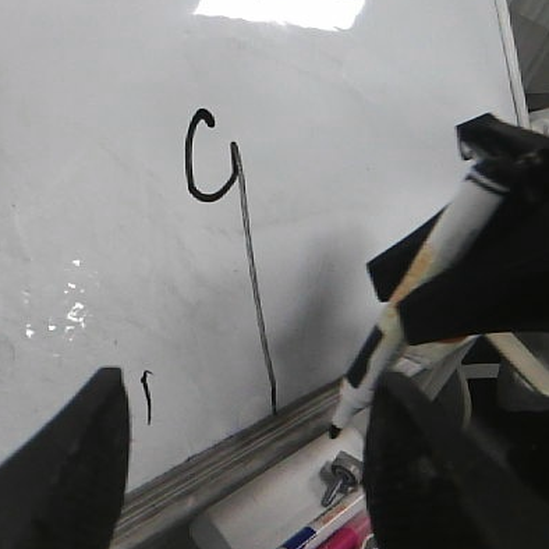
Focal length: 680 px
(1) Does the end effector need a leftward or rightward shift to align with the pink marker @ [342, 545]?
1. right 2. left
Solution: 1
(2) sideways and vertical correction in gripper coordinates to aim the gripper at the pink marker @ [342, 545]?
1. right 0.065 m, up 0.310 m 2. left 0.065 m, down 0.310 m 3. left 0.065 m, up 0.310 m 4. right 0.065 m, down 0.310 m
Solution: 4
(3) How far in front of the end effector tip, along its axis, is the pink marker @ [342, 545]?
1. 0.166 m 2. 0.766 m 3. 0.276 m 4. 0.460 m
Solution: 3
